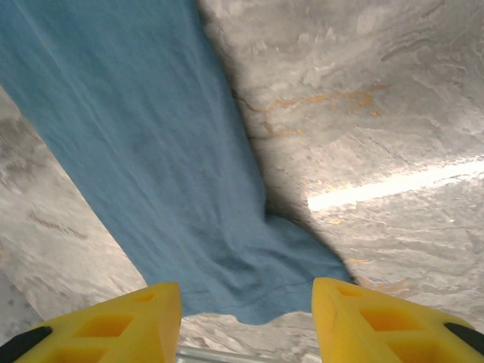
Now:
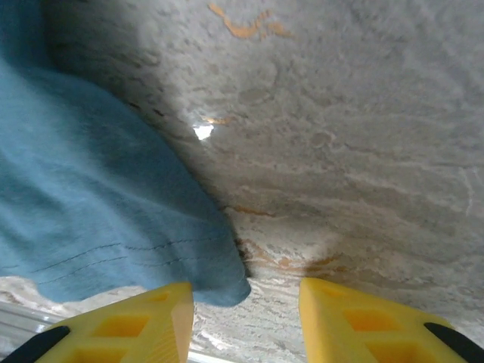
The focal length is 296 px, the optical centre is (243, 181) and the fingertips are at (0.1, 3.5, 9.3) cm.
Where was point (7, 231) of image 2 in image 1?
[228, 284]
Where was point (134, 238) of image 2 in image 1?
[296, 278]
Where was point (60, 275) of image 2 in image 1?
[255, 307]
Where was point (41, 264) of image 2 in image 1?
[246, 301]
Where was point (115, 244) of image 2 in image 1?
[283, 285]
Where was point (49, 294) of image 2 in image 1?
[250, 322]
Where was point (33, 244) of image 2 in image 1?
[241, 291]
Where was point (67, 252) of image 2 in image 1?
[259, 293]
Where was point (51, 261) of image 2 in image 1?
[251, 299]
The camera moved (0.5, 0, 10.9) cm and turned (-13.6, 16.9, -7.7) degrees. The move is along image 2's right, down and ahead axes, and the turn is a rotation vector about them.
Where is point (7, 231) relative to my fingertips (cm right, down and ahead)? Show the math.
Match in image 1: (228, 284)
Lens distortion: small
Corrected for the turn = (228, 284) rotated by (13.6, -16.9, 7.7) degrees = (130, 205)
Disparity in x = 130 - 7 = 123 px
Pixels from centre = 130 - 243 = -113 px
Depth = (focal length * move right - pixels from centre * move ahead) / disparity = (296 * 0.5 - (-113) * 10.9) / 123 = (148 - (-1231.7)) / 123 = 1379.7 / 123 = 11.2 cm
Right of the camera = (x - centre x) * depth / focal length = (7 - 243) * 11.2 / 296 = -8.9 cm
Down from the camera = (y - centre y) * depth / focal length = (231 - 181) * 11.2 / 296 = 1.9 cm
Offset = (right, down, depth) - fingertips = (-8.9, 1.9, 11.2) - (0.1, 3.5, 9.3) = (-9.0, -1.6, 1.9) cm
Would the fingertips close on that exact spot? no
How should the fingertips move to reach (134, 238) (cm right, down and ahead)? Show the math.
Match in image 1: (296, 278)
Lens distortion: small
Corrected for the turn = (296, 278) rotated by (13.6, -16.9, 7.7) degrees = (199, 204)
Disparity in x = 199 - 134 = 65 px
Pixels from centre = 199 - 243 = -44 px
Depth = (focal length * move right - pixels from centre * move ahead) / disparity = (296 * 0.5 - (-44) * 10.9) / 65 = (148 - (-479.6)) / 65 = 627.6 / 65 = 9.7 cm
Right of the camera = (x - centre x) * depth / focal length = (134 - 243) * 9.7 / 296 = -3.6 cm
Down from the camera = (y - centre y) * depth / focal length = (238 - 181) * 9.7 / 296 = 1.9 cm
Offset = (right, down, depth) - fingertips = (-3.6, 1.9, 9.7) - (0.1, 3.5, 9.3) = (-3.7, -1.6, 0.4) cm
Would the fingertips close on that exact spot? maybe
